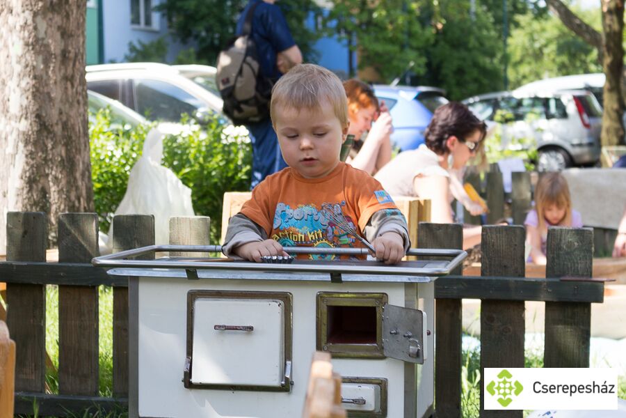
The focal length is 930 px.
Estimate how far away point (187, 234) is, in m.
3.69
